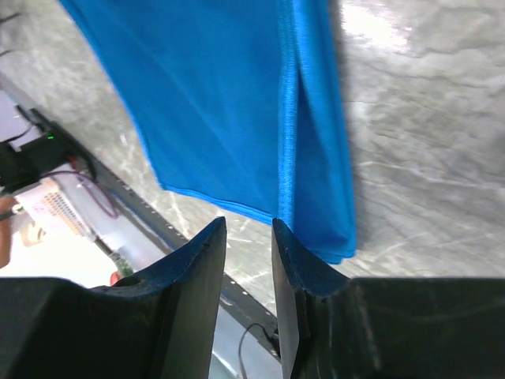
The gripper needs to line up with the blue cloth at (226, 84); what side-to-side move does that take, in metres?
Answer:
The left/right displacement of the blue cloth at (226, 84) relative to the tool tip is 0.015 metres to the left.
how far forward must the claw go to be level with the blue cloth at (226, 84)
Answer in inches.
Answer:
Moving straight along its axis, the tool tip reaches the level of the blue cloth at (226, 84) after 3.5 inches.
